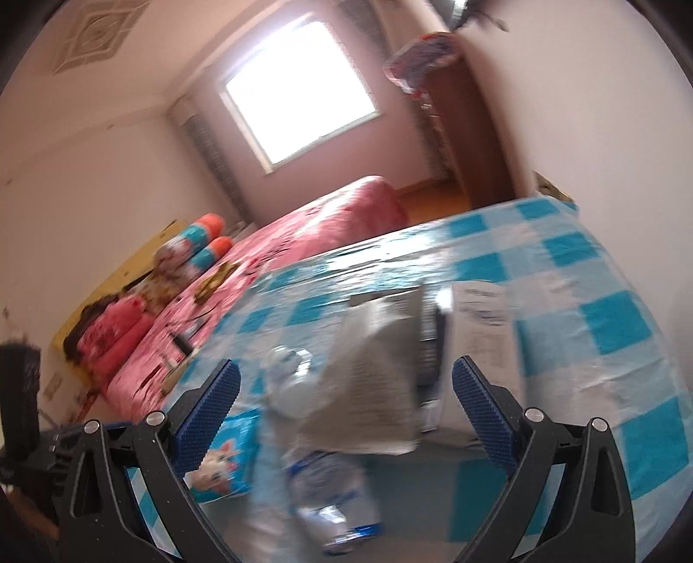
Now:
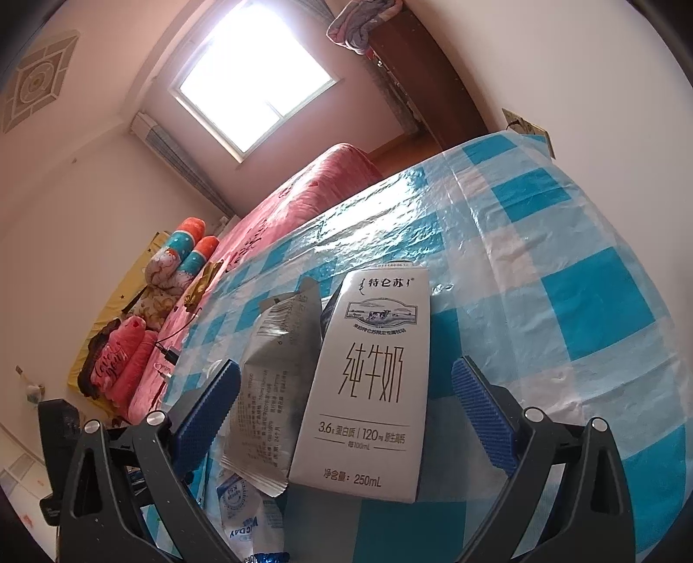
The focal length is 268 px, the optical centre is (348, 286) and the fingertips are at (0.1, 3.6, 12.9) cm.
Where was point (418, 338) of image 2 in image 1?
[508, 331]
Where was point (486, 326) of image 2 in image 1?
[544, 332]
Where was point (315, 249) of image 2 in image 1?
[380, 265]
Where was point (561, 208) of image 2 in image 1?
[592, 261]
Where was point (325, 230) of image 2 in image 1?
[387, 251]
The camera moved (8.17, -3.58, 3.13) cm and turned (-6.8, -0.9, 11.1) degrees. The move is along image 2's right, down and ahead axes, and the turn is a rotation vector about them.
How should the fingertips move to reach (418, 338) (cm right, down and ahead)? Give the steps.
Same point in image 1: (508, 331)
Lens distortion: too large to triangulate
Depth by eye ≈ 12.9 cm
Right of the camera ≈ 3.5 cm
Down from the camera ≈ 2.6 cm
From the fingertips = (right, down, depth) - fingertips = (3.5, 2.6, 12.9) - (0.1, 3.6, 12.9) = (3.4, -1.0, 0.0) cm
Between the fingers? maybe
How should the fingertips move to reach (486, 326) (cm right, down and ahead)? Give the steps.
Same point in image 1: (544, 332)
Lens distortion: too large to triangulate
Depth by eye ≈ 13.5 cm
Right of the camera ≈ 7.7 cm
Down from the camera ≈ 2.2 cm
From the fingertips = (right, down, depth) - fingertips = (7.7, 2.2, 13.5) - (0.1, 3.6, 12.9) = (7.6, -1.4, 0.6) cm
Between the fingers? no
